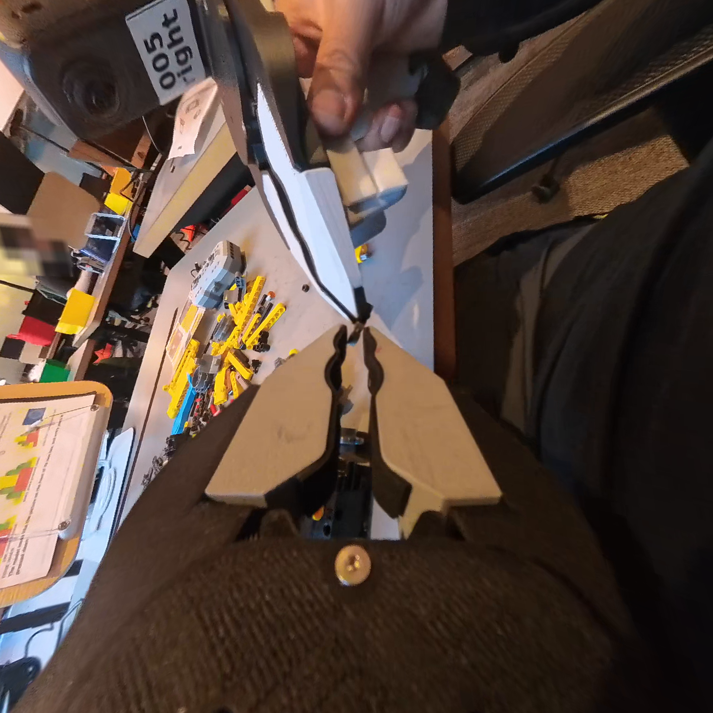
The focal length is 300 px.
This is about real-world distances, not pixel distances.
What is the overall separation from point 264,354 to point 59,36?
0.807 ft

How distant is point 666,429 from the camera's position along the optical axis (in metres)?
0.10

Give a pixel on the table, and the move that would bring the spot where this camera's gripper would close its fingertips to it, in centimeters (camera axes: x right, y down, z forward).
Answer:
(397, 270), offset (3.1, -5.1, 7.5)

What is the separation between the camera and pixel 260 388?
94 mm

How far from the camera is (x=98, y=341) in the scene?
321.7 cm

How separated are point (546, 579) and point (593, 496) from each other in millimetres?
95

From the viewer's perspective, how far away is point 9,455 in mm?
467

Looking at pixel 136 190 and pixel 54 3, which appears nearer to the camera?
pixel 54 3

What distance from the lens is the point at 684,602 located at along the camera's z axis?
8.4cm

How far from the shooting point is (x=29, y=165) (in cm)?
139.6

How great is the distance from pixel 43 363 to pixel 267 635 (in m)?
3.58

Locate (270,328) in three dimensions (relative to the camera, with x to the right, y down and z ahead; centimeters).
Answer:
(-9.7, -3.2, 33.5)

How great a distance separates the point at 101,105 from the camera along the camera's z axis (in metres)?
0.14

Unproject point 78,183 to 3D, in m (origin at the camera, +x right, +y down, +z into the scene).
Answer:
(-3.975, -2.472, 4.278)

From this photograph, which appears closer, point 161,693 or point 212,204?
point 161,693

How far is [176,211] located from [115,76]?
20.57 inches

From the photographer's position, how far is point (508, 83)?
0.24 meters

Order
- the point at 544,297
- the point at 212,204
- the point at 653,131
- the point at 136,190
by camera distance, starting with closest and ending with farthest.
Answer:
the point at 544,297 < the point at 212,204 < the point at 653,131 < the point at 136,190
